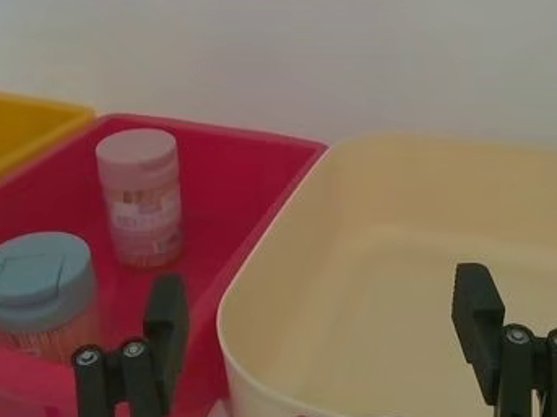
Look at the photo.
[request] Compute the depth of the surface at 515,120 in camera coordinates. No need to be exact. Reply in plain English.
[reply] 48cm, roughly.
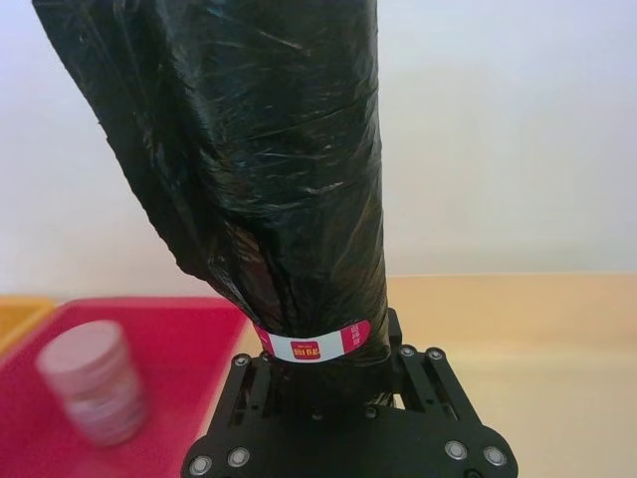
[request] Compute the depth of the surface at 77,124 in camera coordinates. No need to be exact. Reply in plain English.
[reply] 37cm, roughly.
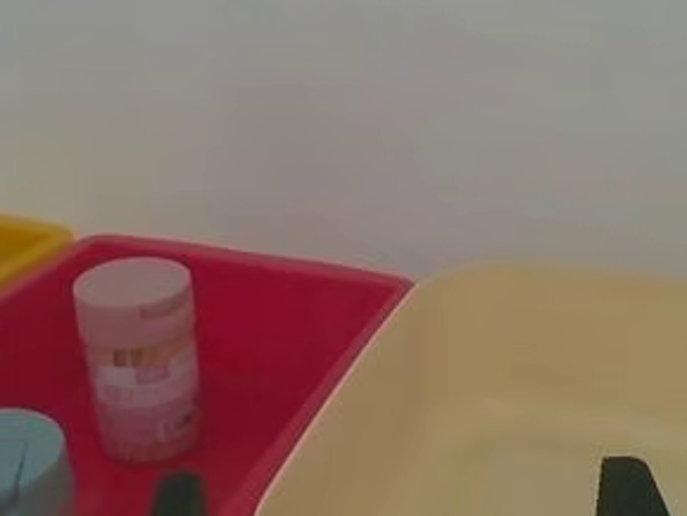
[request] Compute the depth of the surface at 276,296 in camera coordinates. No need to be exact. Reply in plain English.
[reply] 45cm, roughly.
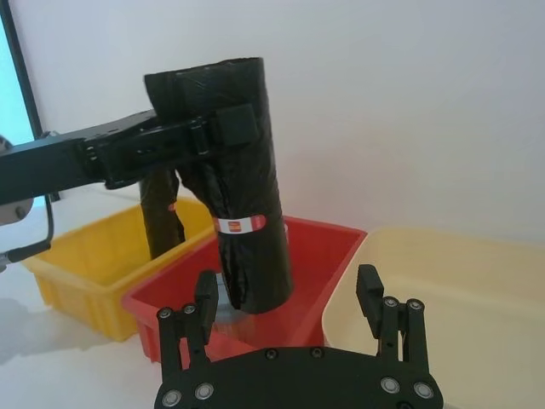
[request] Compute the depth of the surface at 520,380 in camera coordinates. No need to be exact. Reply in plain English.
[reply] 30cm, roughly.
